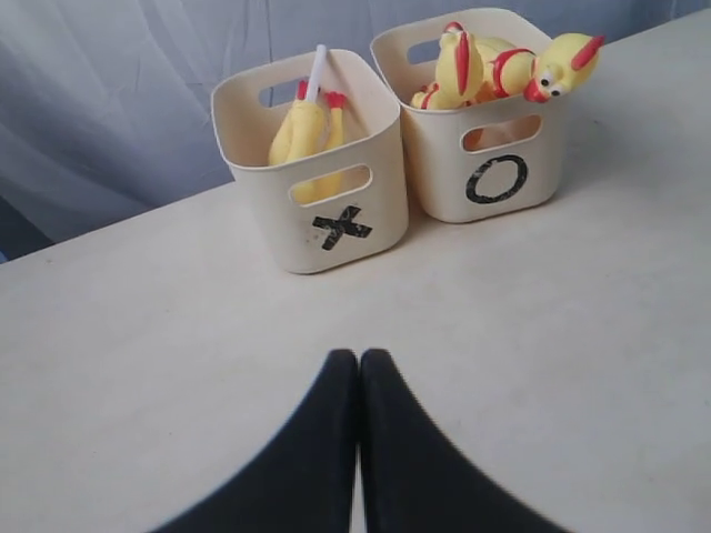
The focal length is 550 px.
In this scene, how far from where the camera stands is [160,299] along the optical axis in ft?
1.952

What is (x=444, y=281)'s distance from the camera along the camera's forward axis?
0.540 m

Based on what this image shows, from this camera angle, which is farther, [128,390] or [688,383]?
[128,390]

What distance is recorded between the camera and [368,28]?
843 millimetres

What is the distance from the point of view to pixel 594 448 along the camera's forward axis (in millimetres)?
389

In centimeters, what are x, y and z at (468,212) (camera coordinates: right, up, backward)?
(12.2, 3.1, -58.3)

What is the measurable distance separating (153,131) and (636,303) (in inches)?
27.81

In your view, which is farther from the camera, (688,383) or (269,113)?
(269,113)

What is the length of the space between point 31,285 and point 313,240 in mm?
364

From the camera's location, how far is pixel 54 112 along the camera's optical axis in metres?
0.811

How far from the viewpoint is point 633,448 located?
15.12 inches

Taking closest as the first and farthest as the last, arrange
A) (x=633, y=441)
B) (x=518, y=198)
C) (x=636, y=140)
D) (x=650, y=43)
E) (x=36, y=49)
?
(x=633, y=441) → (x=518, y=198) → (x=636, y=140) → (x=36, y=49) → (x=650, y=43)

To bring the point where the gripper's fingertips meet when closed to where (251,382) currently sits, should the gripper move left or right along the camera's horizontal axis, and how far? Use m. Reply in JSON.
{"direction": "left", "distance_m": 0.093}

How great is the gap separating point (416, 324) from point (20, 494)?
35.4 cm

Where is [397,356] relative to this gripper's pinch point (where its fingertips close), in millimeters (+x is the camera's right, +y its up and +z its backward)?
(36, -69, -360)

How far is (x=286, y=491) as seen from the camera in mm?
67

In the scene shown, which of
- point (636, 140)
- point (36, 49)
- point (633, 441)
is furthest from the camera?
point (36, 49)

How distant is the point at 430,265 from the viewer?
0.560m

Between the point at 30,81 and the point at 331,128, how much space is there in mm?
453

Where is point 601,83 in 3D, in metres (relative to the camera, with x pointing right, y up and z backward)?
(0.352, 0.225, -0.786)

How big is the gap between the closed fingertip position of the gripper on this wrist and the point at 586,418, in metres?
0.347

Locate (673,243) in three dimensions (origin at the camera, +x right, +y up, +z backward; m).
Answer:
(0.303, -0.002, -0.523)

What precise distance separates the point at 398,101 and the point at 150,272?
0.343 meters

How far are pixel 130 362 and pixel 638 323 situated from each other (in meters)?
0.461

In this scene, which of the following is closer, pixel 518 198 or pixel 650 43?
pixel 518 198

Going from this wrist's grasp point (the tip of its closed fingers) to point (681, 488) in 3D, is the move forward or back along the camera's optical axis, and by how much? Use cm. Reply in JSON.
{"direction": "forward", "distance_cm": 23.9}

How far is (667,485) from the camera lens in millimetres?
361
